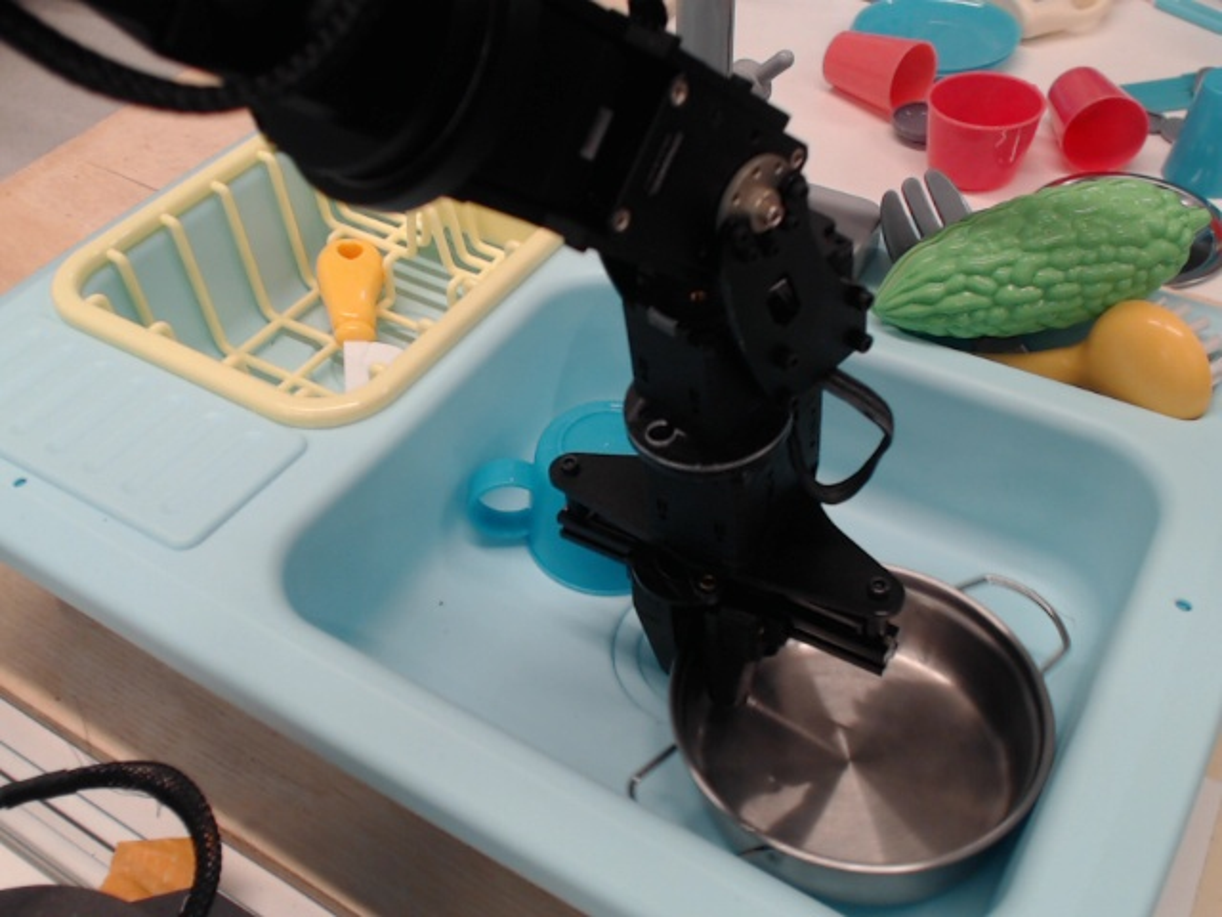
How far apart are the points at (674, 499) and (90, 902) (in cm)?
16.3
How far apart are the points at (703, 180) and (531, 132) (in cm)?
3.7
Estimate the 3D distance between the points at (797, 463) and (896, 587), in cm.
4.0
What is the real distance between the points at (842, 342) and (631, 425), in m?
0.052
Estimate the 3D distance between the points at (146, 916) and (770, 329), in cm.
18.9
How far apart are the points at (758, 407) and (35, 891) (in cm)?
19.8
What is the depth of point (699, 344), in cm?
24.1
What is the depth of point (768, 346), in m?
0.237
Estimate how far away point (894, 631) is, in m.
0.299
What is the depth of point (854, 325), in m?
0.259
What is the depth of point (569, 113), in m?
0.178
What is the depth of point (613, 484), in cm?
32.1
